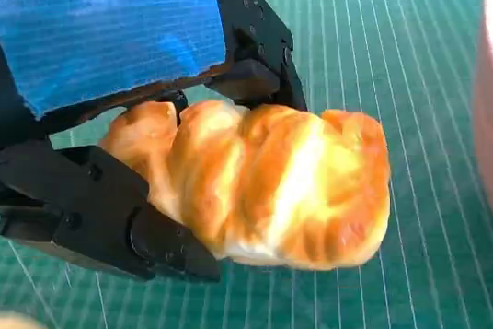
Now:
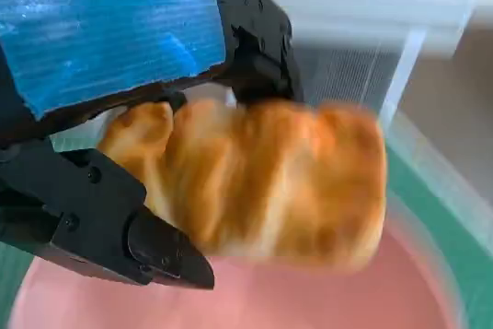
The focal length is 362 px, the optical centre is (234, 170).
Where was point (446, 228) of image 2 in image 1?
out of view
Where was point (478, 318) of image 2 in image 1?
out of view
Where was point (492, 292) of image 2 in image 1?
out of view
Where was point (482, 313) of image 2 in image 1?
out of view
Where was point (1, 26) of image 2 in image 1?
on the gripper
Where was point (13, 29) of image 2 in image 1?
on the gripper
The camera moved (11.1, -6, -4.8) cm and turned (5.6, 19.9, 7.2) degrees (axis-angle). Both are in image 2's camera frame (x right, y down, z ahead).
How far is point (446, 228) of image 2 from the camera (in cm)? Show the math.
Match in image 1: out of view, so can't triangulate
Estimated depth ~ 28.7 cm
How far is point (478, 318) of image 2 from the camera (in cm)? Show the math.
Match in image 1: out of view, so can't triangulate
Estimated depth ~ 23.8 cm
